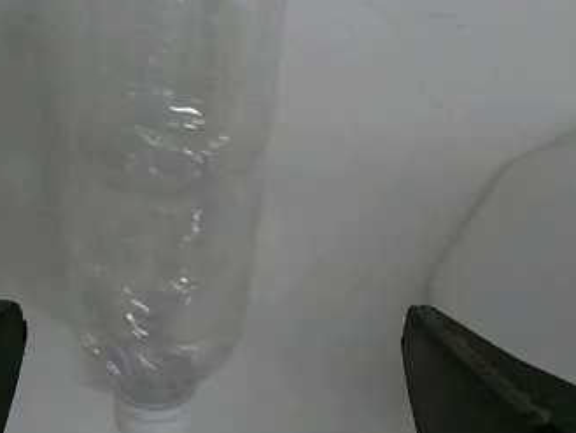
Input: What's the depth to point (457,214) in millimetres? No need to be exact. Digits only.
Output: 305
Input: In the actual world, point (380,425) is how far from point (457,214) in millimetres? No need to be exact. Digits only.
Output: 126
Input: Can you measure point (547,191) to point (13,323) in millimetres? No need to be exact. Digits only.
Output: 215
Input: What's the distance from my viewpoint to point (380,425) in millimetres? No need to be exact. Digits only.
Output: 362
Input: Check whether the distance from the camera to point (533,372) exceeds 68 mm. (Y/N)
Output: Y.
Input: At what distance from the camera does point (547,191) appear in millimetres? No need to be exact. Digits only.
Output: 282
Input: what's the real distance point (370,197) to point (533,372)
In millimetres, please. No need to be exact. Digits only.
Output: 183
